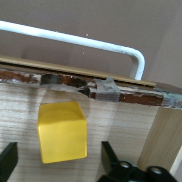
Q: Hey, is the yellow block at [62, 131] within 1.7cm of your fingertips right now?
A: no
